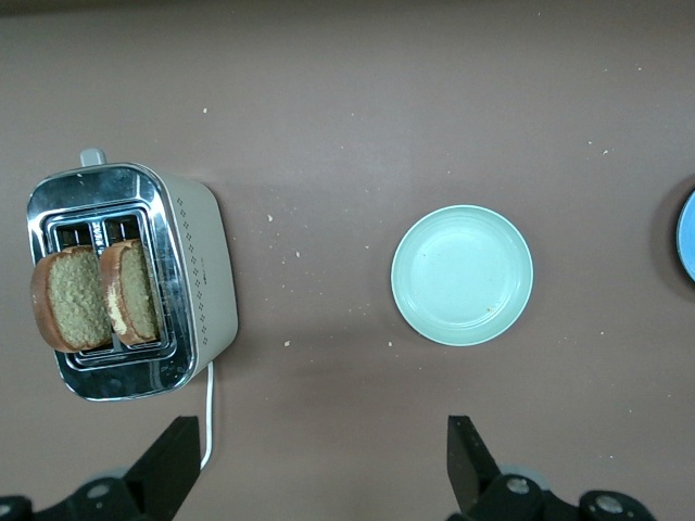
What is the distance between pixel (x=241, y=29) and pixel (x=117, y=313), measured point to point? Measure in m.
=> Approx. 0.423 metres
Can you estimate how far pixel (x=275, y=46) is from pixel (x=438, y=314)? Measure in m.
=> Approx. 0.440 metres
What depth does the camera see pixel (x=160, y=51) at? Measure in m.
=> Approx. 0.584 metres
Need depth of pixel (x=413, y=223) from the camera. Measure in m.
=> Approx. 0.600 metres
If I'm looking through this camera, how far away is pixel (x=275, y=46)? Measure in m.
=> Approx. 0.581 metres
